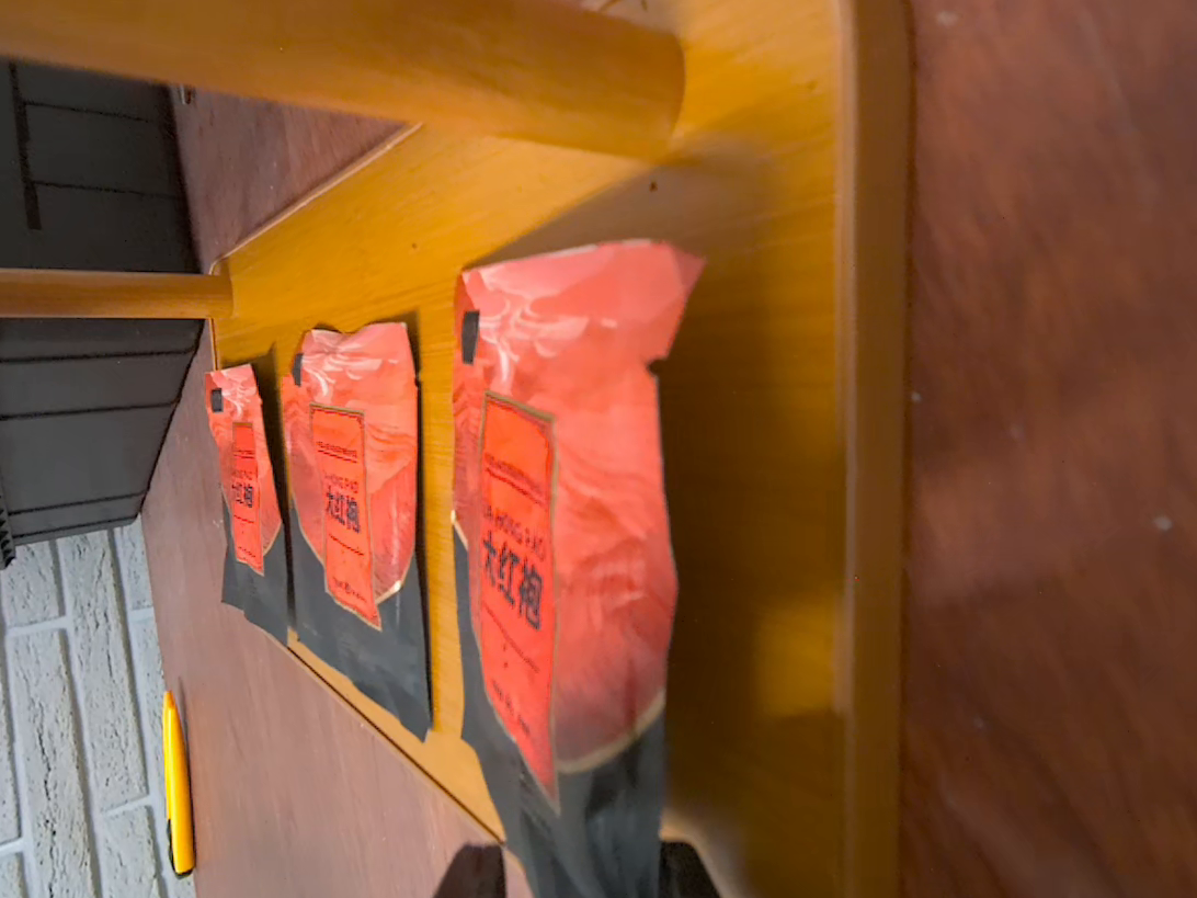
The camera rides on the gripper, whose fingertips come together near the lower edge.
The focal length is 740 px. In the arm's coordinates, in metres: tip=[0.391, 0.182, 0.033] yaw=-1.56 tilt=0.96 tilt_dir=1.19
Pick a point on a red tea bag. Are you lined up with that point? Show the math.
Red tea bag: at (566, 576)
Spot straight below the gripper: (581, 891)
Offset right in the picture ≈ -0.004 m
Offset up in the picture ≈ 0.038 m
Picture right, in the arm's axes = (cos(yaw), sin(yaw)) = (cos(-1.56), sin(-1.56)) = (0.011, -1.000)
Picture up, in the arm's axes = (-sin(yaw), cos(yaw)) = (1.000, 0.011)
Move = offset right × picture right + offset up × picture up = -0.004 × (0.011, -1.000) + 0.038 × (1.000, 0.011) = (0.038, 0.004) m
Target = tip + move = (0.391, 0.182) + (0.038, 0.004) = (0.429, 0.186) m
Distance to move = √(0.038² + 0.004²) = 0.038 m
Lined up (within 0.02 m)? 0.038 ≥ 0.02, so no
